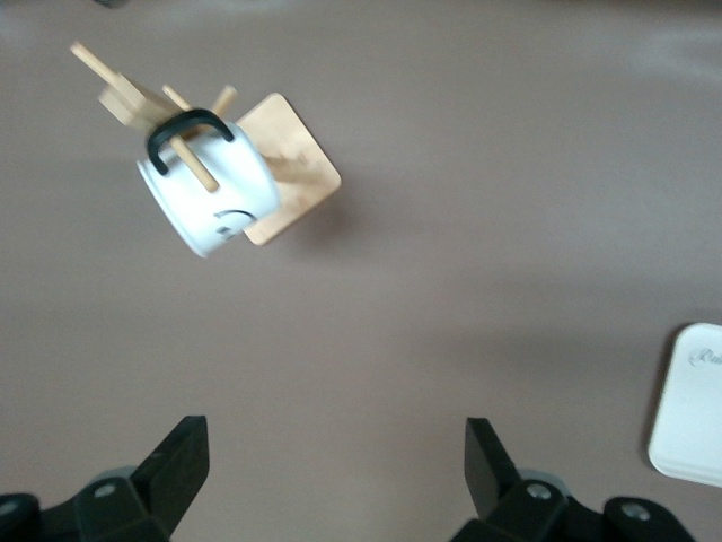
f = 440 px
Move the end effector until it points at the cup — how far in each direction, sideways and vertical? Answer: left: 118 millimetres; up: 92 millimetres
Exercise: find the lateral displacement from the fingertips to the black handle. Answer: left: 128 millimetres
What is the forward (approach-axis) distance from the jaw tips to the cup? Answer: around 198 millimetres
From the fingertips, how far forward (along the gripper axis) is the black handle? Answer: around 169 millimetres
